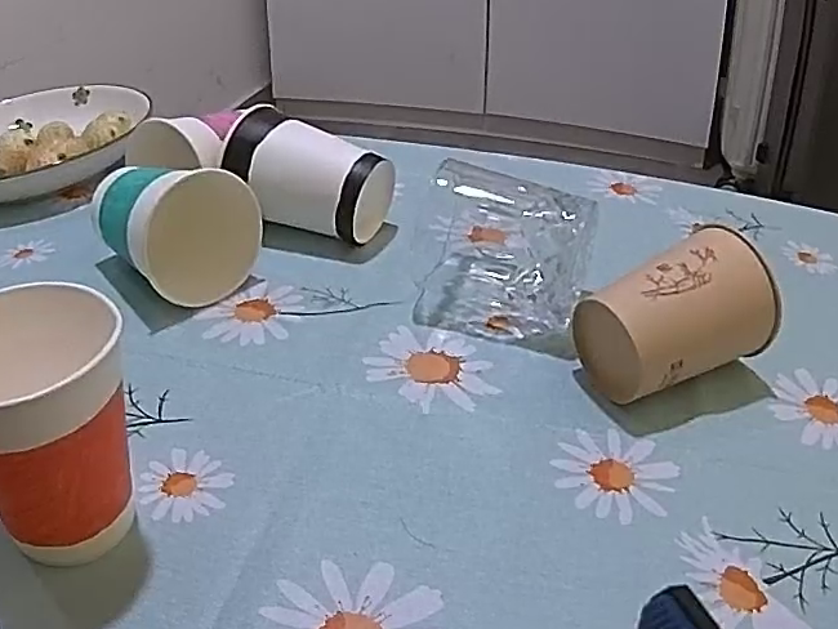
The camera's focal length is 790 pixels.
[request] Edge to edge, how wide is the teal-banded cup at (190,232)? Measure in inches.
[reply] Around 3.6 in.
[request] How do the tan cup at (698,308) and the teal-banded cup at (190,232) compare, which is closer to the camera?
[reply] The tan cup.
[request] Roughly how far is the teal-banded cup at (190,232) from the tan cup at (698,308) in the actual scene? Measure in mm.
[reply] Around 254 mm.
